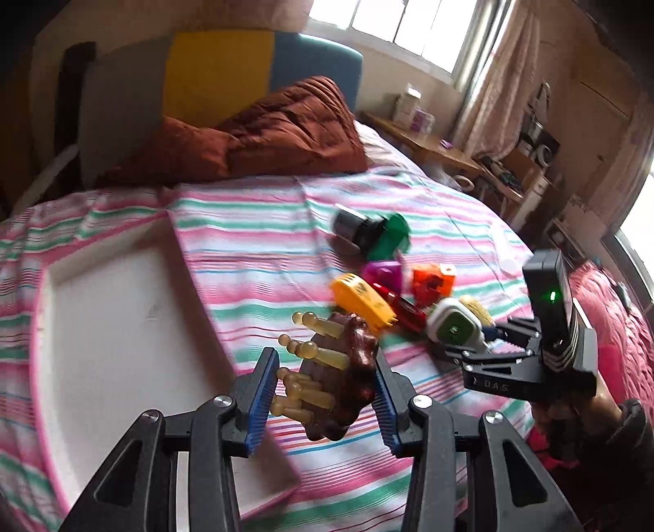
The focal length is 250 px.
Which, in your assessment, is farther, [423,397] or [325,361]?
[325,361]

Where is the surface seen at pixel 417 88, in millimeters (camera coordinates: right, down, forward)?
(567, -1159, 1059)

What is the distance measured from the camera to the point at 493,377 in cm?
15.2

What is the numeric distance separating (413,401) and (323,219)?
1.008 ft

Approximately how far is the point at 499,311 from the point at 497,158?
166.5cm

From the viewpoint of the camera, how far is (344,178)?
446 mm

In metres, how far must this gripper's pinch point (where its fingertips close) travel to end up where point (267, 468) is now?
0.100

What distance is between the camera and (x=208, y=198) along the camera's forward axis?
1.052ft

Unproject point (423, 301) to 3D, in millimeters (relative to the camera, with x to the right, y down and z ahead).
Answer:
(117, 18, 273)

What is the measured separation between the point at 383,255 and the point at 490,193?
188.7cm

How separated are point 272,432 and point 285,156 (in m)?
0.397

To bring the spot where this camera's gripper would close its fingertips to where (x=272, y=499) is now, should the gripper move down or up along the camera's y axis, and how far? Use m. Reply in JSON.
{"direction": "down", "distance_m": 0.093}

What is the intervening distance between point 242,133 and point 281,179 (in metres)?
0.162

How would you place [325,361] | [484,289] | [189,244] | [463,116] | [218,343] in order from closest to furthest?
[325,361], [218,343], [189,244], [484,289], [463,116]

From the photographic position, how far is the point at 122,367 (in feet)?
0.502

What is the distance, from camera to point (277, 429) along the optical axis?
0.523ft

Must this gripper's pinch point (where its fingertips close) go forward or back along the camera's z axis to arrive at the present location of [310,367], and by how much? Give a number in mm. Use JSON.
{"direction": "back", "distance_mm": 21}

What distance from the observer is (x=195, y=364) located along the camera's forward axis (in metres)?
0.176

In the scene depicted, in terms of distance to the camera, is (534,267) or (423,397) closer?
(423,397)

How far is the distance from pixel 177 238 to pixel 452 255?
0.406 metres

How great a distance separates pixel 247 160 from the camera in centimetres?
35.7

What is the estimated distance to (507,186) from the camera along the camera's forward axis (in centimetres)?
126.0

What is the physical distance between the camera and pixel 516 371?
14.3cm

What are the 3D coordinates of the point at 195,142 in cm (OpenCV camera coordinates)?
(-19.0, -21.6, 30.1)

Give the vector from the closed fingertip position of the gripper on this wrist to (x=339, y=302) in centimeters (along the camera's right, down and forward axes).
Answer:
(1.8, -1.9, 11.9)

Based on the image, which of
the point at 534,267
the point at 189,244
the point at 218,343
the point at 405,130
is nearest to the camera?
the point at 534,267

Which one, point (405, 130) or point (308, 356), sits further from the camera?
point (405, 130)
